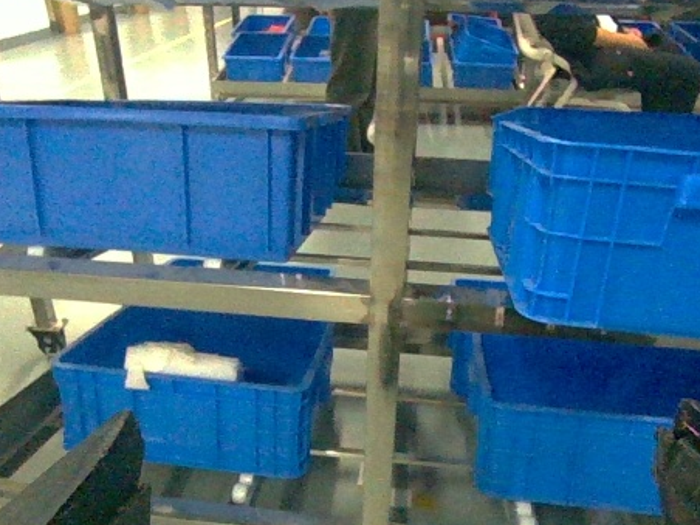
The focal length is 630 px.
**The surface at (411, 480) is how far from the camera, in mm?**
1330 millimetres.

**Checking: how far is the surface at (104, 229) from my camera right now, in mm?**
767 millimetres.

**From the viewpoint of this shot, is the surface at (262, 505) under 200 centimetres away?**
Yes.

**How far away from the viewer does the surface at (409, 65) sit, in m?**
0.600 metres.

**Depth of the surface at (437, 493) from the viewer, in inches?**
51.2 inches.

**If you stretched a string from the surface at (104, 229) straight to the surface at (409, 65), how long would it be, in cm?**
42.0 centimetres.

